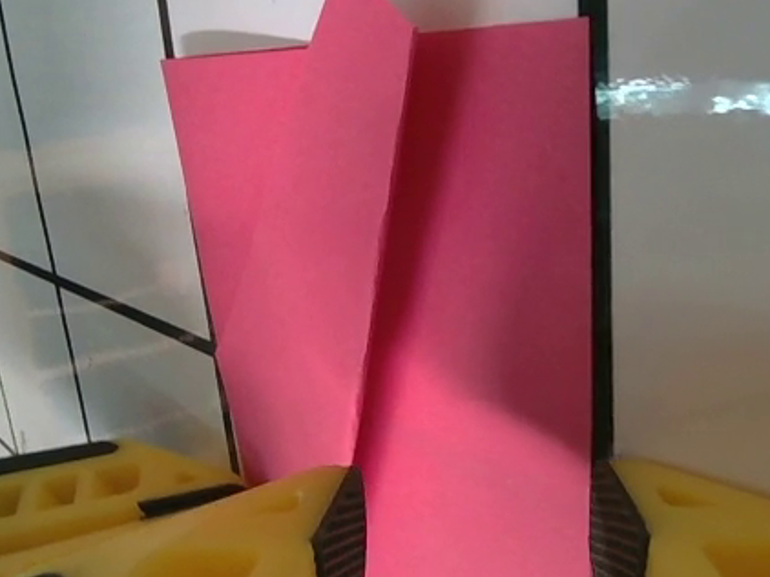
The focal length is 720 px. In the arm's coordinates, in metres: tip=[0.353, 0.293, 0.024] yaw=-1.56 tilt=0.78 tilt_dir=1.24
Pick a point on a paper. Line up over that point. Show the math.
Paper: pixel (466, 309)
Going straight down, the gripper lands at: (530, 466)
Error right in the picture: about -0.010 m
Error up in the picture: about 0.021 m
Picture right, in the arm's axes = (cos(yaw), sin(yaw)) = (cos(-1.56), sin(-1.56)) = (0.011, -1.000)
Picture up, in the arm's axes = (-sin(yaw), cos(yaw)) = (1.000, 0.011)
Move = error right * picture right + error up * picture up = -0.010 * (0.011, -1.000) + 0.021 * (1.000, 0.011) = (0.021, 0.010) m
Goal = tip + move = (0.353, 0.293) + (0.021, 0.010) = (0.374, 0.303) m
Length of the move = sqrt(0.021^2 + 0.010^2) = 0.023 m
Lined up to begin with (within 0.02 m)? 0.023 >= 0.02, so no
